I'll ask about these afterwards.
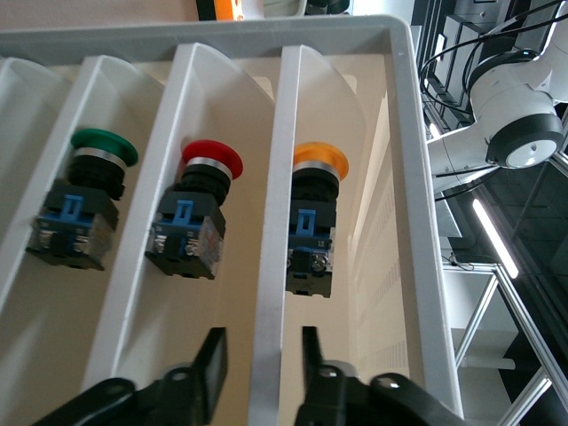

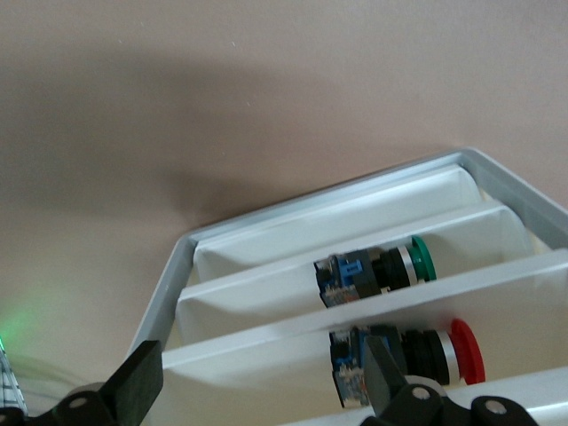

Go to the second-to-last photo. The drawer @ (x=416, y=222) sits 148 mm from the camera.
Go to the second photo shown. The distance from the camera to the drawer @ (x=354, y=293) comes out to 224 mm.
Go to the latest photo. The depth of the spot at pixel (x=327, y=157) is 305 mm.
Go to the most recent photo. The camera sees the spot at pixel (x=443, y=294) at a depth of 178 mm.
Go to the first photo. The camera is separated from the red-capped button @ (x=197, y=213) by 175 mm.
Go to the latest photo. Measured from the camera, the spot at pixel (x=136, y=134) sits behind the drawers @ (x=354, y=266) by 65 mm.
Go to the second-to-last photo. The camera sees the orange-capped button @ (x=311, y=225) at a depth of 164 mm.
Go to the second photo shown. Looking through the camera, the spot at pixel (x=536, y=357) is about 192 mm away.
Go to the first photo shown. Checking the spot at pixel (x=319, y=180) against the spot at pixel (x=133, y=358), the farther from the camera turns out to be the spot at pixel (x=319, y=180).
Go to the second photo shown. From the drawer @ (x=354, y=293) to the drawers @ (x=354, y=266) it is 17 mm.
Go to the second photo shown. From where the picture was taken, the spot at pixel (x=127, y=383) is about 119 mm away.
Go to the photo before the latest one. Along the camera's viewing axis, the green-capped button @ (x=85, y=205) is 179 mm out.
